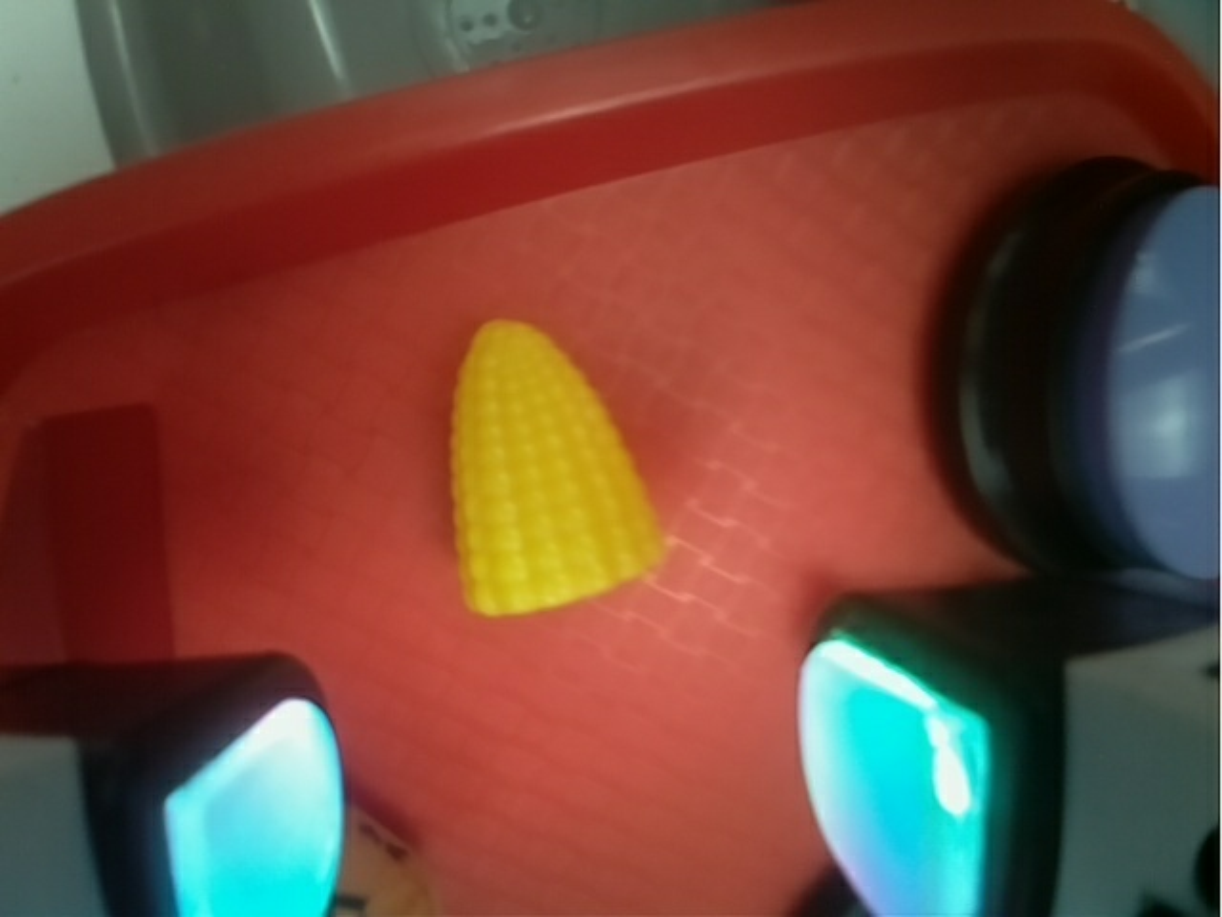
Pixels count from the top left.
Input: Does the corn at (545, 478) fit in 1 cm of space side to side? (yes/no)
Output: No.
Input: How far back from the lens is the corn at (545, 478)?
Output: Looks like 86 mm.
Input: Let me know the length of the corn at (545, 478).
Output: 43 mm end to end.
